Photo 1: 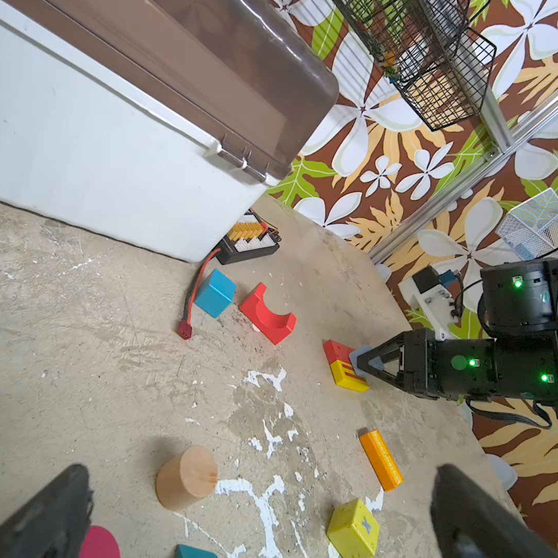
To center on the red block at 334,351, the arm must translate right.
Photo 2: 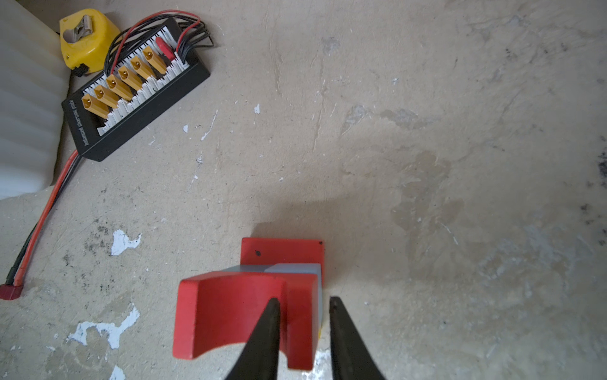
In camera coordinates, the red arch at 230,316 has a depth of 4 inches.
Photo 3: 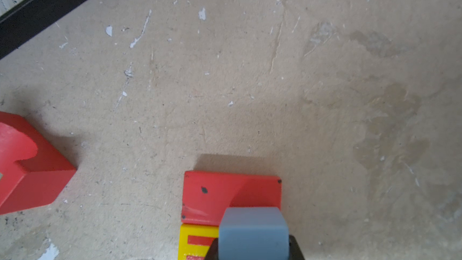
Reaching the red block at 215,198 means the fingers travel 1 inch left, 0 inches up and 1 inch forward.
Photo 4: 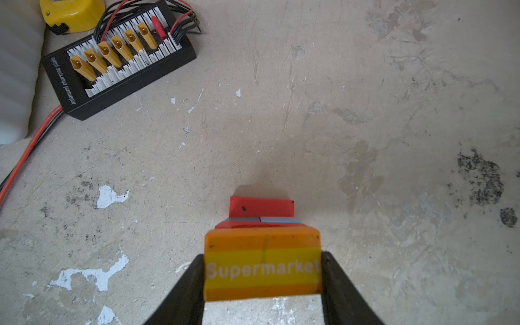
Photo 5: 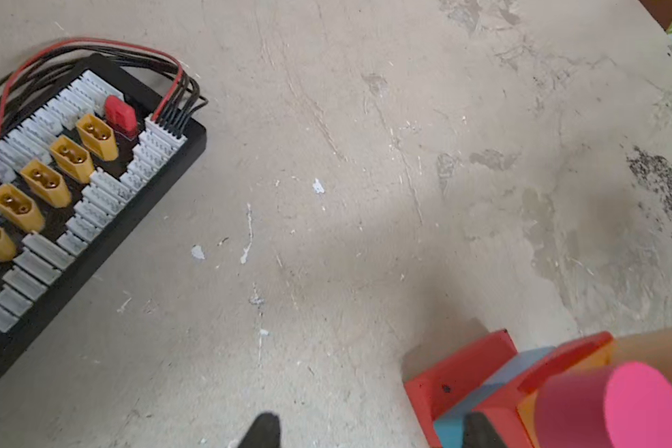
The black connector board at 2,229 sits 7 inches from the gripper's fingertips.
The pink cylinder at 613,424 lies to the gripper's right.
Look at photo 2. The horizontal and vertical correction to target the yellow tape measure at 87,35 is 9 inches left and 5 inches up.
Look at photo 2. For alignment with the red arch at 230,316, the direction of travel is left.
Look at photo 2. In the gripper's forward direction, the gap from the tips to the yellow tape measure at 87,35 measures 8 inches.
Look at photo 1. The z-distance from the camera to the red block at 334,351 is 18 inches.
